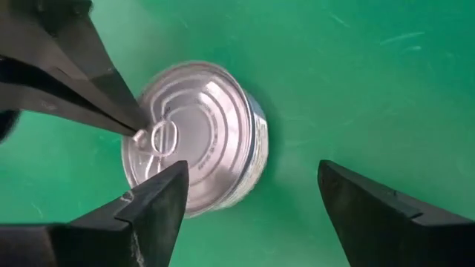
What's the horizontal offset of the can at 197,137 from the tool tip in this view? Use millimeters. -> That's 32 mm to the left.
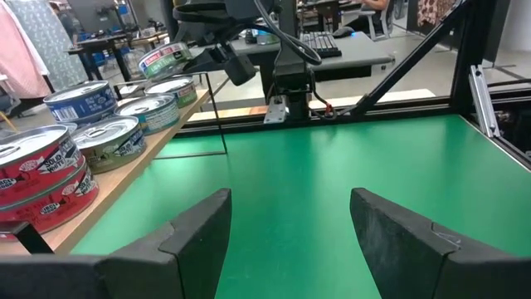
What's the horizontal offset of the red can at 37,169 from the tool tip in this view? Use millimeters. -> That's 184 mm to the left.
